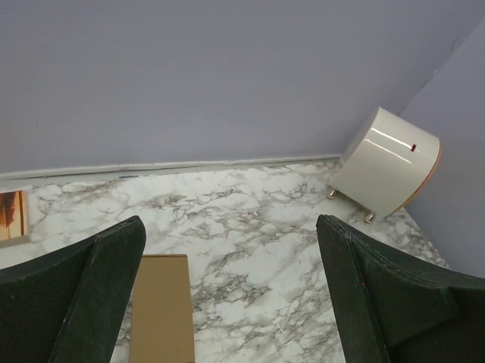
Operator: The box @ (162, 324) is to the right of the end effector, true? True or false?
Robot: False
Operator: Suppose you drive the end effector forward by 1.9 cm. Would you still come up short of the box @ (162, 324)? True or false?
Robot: True
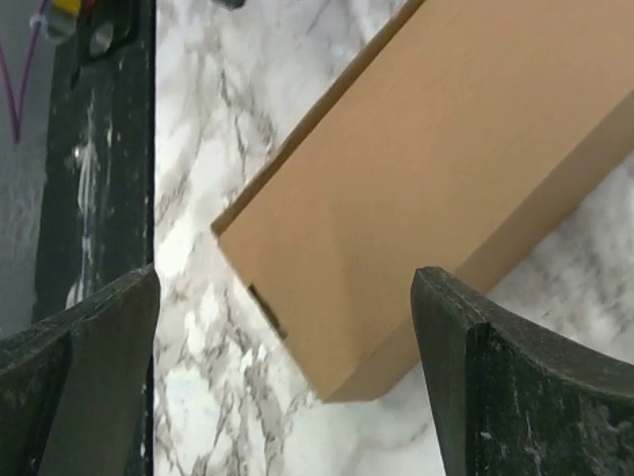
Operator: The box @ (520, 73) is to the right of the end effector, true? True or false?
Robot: True
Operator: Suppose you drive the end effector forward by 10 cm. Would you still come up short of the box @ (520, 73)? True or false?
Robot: False
